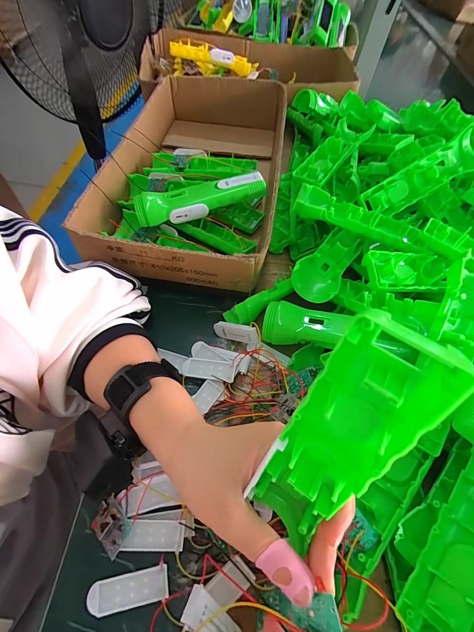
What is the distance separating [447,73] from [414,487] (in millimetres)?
1465

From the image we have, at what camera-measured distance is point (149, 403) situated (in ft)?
0.719

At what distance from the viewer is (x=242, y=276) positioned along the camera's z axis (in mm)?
325

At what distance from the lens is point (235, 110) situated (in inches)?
22.21

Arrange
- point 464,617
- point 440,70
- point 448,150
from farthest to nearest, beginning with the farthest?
point 440,70 > point 448,150 > point 464,617

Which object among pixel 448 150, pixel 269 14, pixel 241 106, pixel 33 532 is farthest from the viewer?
pixel 269 14

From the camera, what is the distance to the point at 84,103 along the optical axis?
69.0 centimetres

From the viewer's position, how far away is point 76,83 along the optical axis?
663mm

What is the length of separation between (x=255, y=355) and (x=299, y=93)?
1.468ft

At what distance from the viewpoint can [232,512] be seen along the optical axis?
6.23 inches

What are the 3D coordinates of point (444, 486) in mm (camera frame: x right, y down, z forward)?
(158, 130, 226)

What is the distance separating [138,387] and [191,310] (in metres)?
0.156

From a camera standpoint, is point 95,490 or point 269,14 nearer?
point 95,490

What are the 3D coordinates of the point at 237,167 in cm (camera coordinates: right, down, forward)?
(0.1, -20.9, 41.9)

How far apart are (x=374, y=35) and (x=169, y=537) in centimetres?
80.8

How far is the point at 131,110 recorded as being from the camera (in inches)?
28.60

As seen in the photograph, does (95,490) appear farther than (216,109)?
No

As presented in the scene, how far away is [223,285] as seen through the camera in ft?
1.128

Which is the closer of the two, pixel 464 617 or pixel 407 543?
pixel 464 617

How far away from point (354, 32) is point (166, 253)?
92.2 cm

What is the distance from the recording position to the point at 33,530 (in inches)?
12.63

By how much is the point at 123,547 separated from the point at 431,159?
49.9 cm

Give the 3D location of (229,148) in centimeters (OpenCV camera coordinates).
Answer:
(-1.4, -30.6, 54.5)
